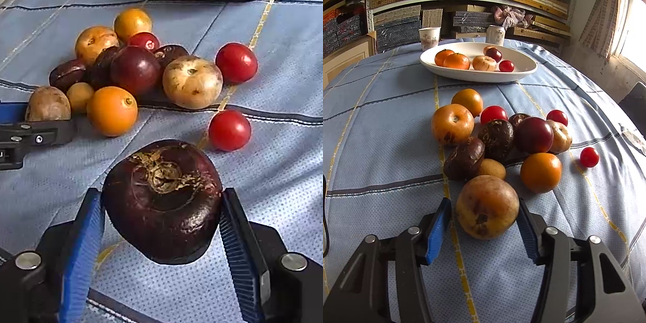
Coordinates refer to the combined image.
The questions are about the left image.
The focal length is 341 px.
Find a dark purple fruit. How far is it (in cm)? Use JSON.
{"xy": [163, 204], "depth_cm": 11.1}
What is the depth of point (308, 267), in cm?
7.0
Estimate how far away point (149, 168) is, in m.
0.121
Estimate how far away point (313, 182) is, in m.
0.181
